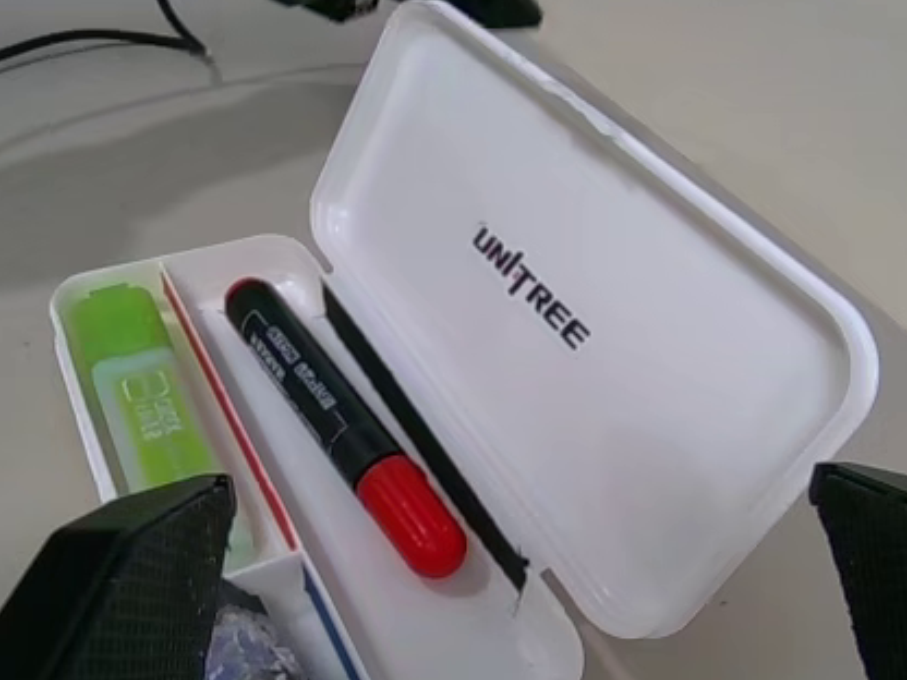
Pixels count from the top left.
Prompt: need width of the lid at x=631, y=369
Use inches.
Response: 3.6 inches.

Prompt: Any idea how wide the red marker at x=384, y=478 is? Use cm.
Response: 1.6 centimetres.

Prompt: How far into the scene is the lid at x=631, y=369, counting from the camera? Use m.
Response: 0.196 metres.

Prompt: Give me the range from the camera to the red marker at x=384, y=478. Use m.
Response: 0.224 metres.

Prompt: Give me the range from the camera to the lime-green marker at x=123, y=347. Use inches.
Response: 10.0 inches.

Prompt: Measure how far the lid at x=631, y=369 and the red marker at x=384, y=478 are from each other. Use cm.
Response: 6.9 centimetres.

